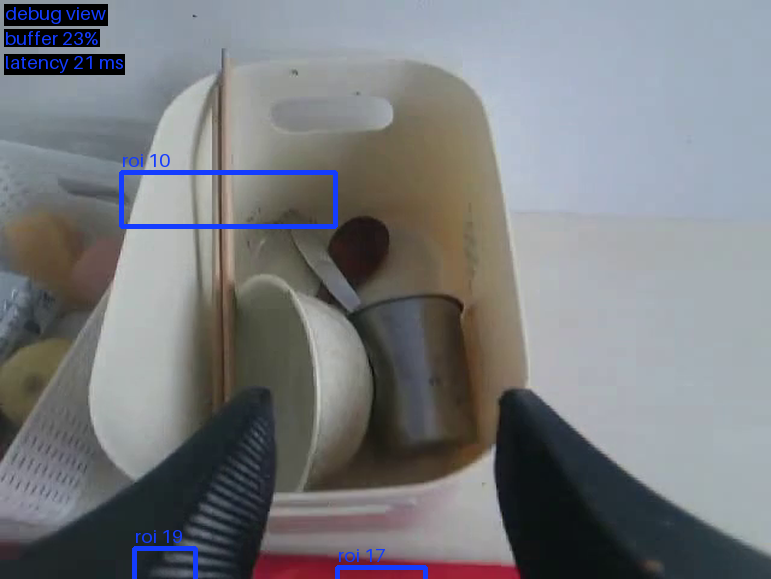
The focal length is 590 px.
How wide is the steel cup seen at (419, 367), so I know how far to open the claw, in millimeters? 53 mm
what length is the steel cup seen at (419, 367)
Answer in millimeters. 83 mm
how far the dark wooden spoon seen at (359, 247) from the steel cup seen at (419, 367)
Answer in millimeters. 120 mm
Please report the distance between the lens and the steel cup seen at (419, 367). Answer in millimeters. 319 mm
